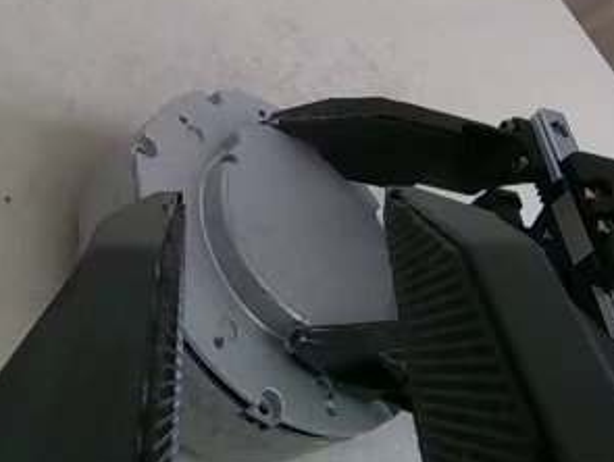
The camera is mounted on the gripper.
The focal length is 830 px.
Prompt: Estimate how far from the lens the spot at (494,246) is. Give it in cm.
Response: around 8.0 cm

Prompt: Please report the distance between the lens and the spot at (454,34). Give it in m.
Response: around 0.446 m

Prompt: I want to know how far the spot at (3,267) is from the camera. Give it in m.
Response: around 0.185 m

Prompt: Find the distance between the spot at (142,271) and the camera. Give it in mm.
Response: around 75 mm

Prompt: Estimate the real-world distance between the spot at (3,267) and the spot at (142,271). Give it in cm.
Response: around 12.3 cm

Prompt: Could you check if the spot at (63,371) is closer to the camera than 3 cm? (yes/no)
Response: no

